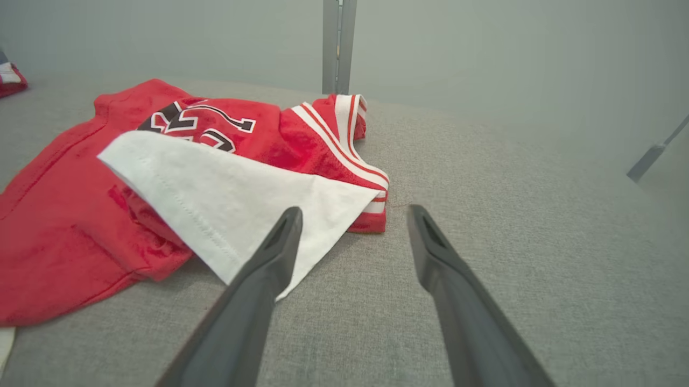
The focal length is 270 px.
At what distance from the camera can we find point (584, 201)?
0.275m

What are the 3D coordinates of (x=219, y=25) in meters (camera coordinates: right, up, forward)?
(-0.307, 0.417, 0.649)

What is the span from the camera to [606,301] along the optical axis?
7.48 inches

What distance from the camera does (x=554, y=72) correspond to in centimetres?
64.9

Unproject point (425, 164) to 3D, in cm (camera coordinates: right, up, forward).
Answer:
(8.9, 3.1, 28.9)

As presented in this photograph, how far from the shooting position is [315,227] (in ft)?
0.620

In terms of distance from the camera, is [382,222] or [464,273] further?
[382,222]

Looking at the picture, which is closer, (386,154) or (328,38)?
(386,154)

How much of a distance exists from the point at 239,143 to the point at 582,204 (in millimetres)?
338

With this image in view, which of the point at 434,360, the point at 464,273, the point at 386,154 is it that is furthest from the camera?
the point at 386,154

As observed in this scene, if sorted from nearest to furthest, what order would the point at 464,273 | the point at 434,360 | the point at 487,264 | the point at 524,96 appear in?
the point at 464,273 → the point at 434,360 → the point at 487,264 → the point at 524,96

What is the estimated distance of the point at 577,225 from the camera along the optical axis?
0.804 ft

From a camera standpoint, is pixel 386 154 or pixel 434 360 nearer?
pixel 434 360

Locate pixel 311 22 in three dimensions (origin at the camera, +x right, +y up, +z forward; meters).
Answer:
(-0.076, 0.409, 0.631)

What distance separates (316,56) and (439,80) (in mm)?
325

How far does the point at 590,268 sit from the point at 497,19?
612 mm

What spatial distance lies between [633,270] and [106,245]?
0.398 m

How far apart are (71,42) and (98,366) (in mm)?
980

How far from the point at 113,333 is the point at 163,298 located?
32mm

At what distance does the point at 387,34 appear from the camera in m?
0.634

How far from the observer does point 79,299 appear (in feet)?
0.518

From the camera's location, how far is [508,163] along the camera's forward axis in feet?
1.026

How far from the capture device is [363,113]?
290 mm
